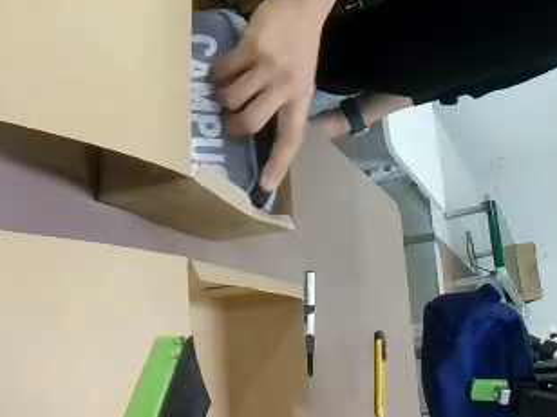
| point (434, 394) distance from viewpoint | 62 cm |
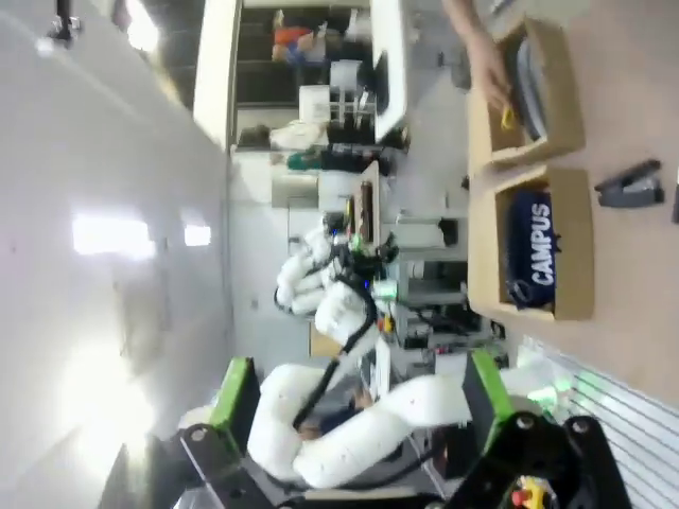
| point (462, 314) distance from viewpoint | 254 cm |
